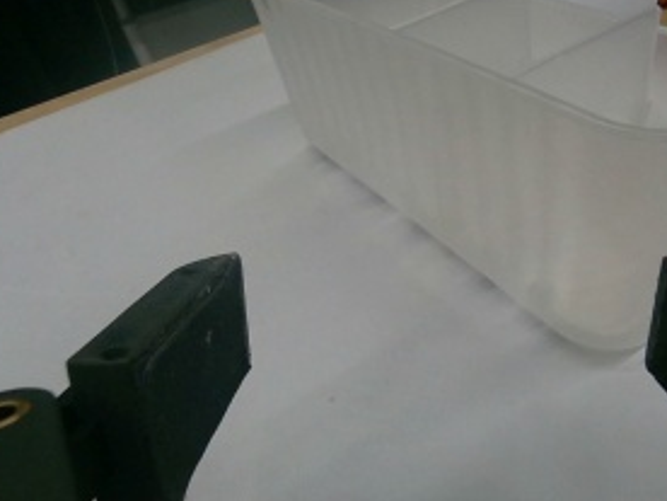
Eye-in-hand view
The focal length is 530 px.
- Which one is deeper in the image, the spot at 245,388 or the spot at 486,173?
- the spot at 245,388
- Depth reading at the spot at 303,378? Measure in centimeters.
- 18.9 centimetres
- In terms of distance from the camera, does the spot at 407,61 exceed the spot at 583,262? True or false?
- true
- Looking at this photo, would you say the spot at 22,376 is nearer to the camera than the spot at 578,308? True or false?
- false
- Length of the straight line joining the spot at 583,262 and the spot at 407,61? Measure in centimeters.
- 8.4 centimetres
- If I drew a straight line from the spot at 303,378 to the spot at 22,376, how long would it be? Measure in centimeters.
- 11.3 centimetres
